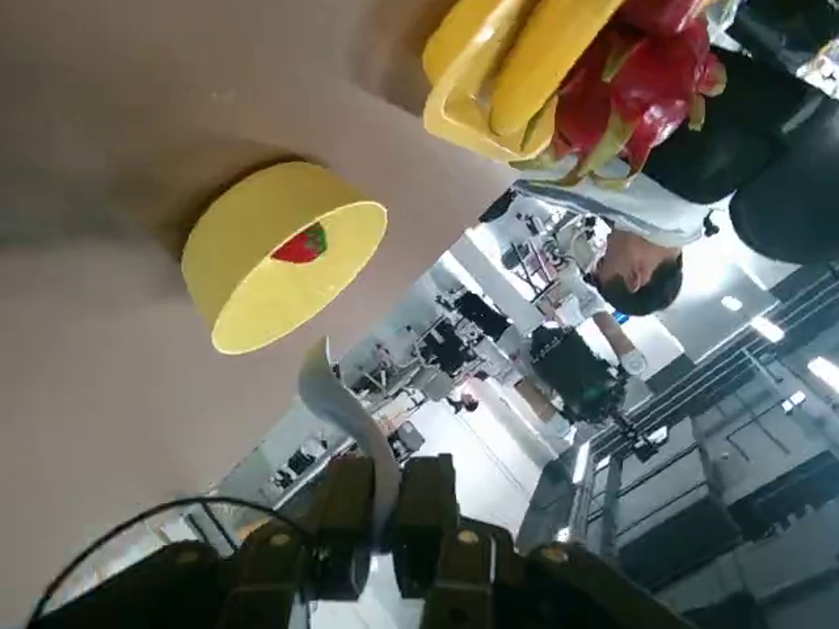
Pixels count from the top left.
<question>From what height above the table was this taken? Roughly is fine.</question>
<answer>145 mm</answer>
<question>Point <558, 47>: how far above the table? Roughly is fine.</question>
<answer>39 mm</answer>
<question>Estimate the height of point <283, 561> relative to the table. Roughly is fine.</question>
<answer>148 mm</answer>
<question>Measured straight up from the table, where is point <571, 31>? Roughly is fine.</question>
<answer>41 mm</answer>
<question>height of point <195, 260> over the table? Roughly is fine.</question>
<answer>16 mm</answer>
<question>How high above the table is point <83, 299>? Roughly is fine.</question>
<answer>0 mm</answer>
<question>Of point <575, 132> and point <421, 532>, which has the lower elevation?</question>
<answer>Point <575, 132></answer>
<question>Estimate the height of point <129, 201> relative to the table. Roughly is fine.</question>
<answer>0 mm</answer>
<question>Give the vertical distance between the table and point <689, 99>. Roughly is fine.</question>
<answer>109 mm</answer>
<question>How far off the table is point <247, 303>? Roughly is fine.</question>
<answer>28 mm</answer>
